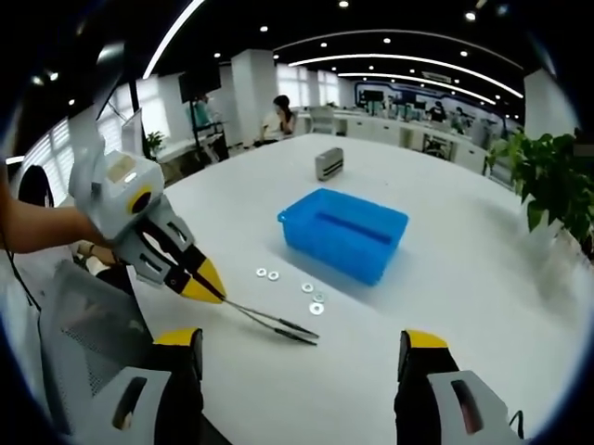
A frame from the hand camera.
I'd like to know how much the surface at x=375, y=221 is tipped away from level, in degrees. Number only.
81

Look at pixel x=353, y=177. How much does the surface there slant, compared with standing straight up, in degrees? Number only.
90

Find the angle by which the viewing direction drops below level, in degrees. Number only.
34

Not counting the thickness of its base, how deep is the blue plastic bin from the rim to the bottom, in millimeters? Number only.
49

